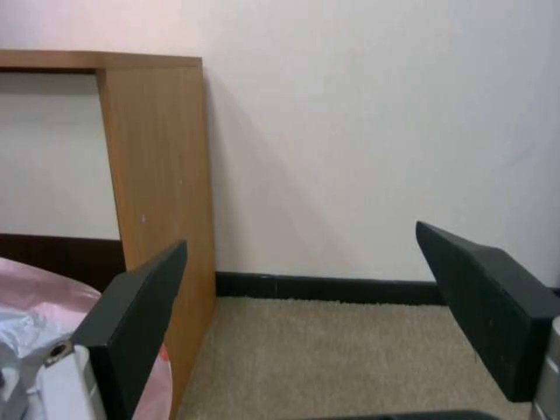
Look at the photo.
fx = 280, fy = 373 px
The distance from the surface at (241, 77) to the surface at (458, 347) is 68 centimetres.
A string stretched from the surface at (474, 114) to the surface at (187, 144) would measure 59 centimetres.
Seen from the camera, the surface at (491, 108) lies at a depth of 59 centimetres.
Judging by eye, the surface at (304, 84) is 60 centimetres from the camera.
Along the camera's viewing axis, the surface at (474, 114) is 60 centimetres out.
Depth comparison of the surface at (458, 347) and the surface at (187, 144): the farther is the surface at (458, 347).
The surface at (408, 114) appears at a camera distance of 61 centimetres.
